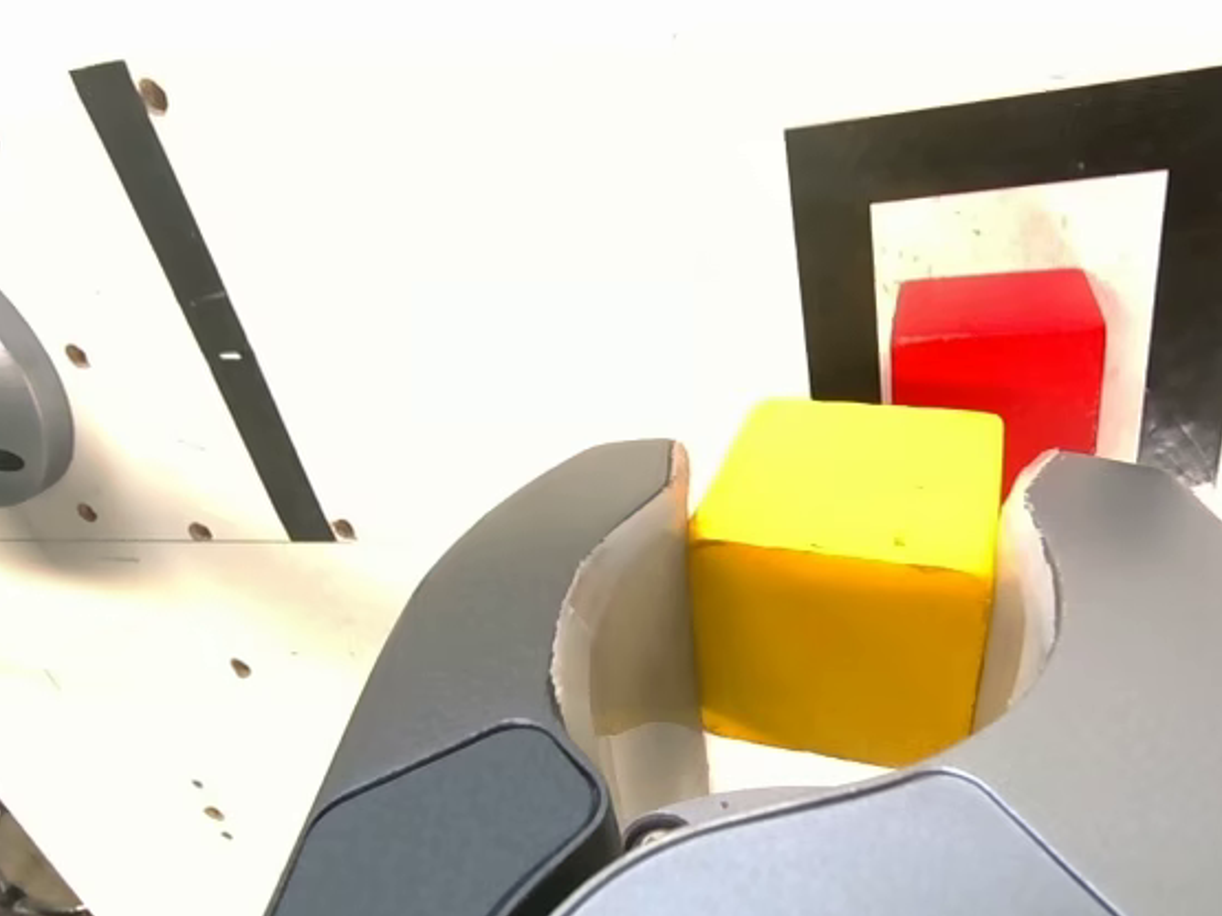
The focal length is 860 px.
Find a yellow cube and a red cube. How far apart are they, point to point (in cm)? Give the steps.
Yellow cube: at (793, 639), depth ≈ 11.5 cm
Red cube: at (1009, 346), depth ≈ 16.6 cm
Difference across the image ≈ 7.0 cm
Depth difference = 16.6 − 11.5 = 5.1 cm
Straight-line distance = √(difference across the image² + depth difference²) = √(7.0² + 5.1²) = 8.7 cm
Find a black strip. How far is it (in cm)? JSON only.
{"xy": [113, 104], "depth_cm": 23.2}
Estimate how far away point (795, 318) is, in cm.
21.5
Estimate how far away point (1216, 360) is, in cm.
19.5
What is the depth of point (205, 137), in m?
0.230
